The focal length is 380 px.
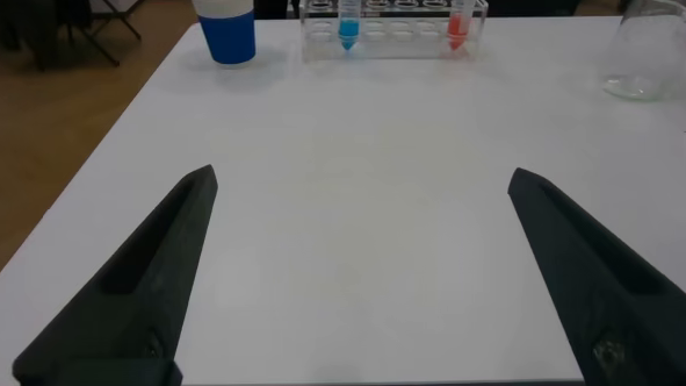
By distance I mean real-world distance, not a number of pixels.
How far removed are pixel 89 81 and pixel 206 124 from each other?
2.050 m

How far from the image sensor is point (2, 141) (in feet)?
5.171

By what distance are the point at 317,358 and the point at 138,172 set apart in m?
0.243

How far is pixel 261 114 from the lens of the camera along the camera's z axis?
0.416 metres

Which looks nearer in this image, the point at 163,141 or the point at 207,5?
the point at 163,141

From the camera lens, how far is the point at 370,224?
0.991 feet

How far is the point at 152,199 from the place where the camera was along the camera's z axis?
1.047ft

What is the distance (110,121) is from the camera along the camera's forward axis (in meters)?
1.698

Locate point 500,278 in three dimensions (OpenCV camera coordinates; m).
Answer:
(0.112, 0.060, 0.267)

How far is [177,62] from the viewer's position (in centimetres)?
50.6

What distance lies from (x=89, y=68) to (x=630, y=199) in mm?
2553

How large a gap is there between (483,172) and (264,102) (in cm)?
25.2

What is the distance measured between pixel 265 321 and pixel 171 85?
34.9cm

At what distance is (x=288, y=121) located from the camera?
1.329ft

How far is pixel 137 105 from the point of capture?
0.427 meters

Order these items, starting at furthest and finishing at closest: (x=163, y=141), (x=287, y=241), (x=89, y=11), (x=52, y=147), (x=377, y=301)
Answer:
(x=89, y=11) → (x=52, y=147) → (x=163, y=141) → (x=287, y=241) → (x=377, y=301)

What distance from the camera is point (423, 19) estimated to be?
23.28 inches

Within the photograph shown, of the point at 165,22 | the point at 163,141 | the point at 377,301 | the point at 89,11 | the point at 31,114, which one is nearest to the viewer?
the point at 377,301

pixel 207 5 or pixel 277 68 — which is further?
pixel 277 68

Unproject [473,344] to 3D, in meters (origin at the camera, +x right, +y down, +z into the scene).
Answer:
(0.080, 0.094, 0.233)

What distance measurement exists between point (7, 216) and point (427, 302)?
1581mm

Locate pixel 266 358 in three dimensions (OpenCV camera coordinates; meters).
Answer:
(-0.046, 0.100, 0.225)

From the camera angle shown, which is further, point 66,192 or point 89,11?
point 89,11
